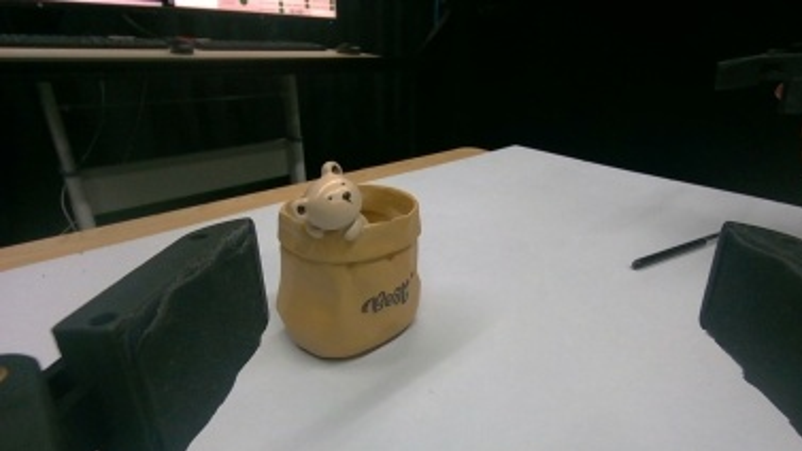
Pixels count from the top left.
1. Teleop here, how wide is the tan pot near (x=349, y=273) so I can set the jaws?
About 75 millimeters, judging by the image.
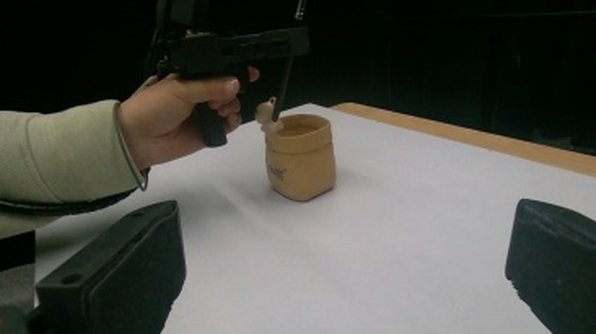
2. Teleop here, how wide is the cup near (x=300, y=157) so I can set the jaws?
About 74 millimeters, judging by the image.
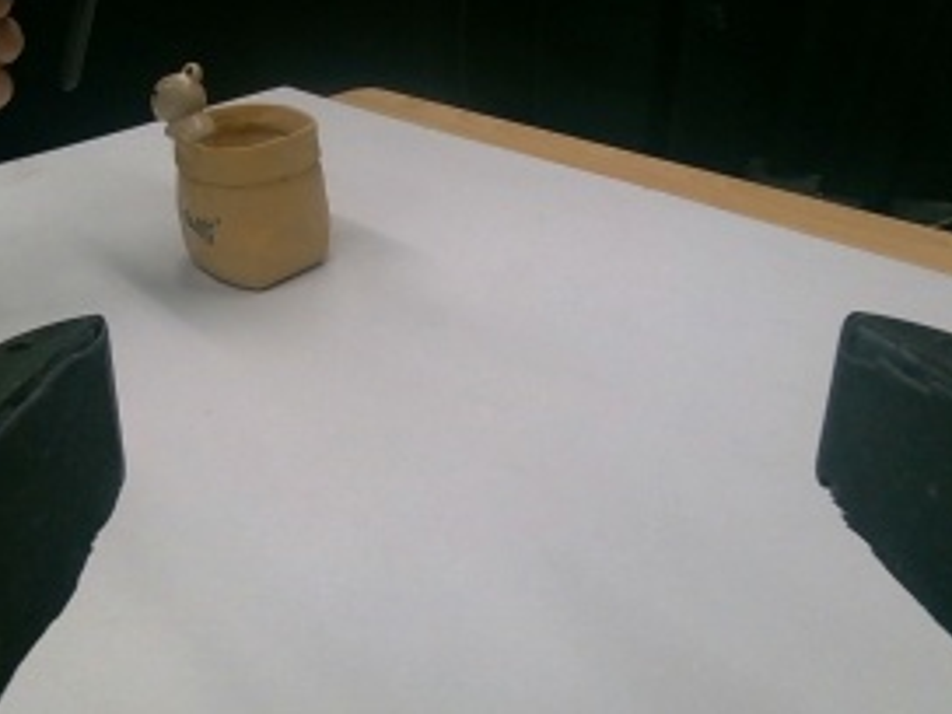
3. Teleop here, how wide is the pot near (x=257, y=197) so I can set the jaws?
About 75 millimeters, judging by the image.
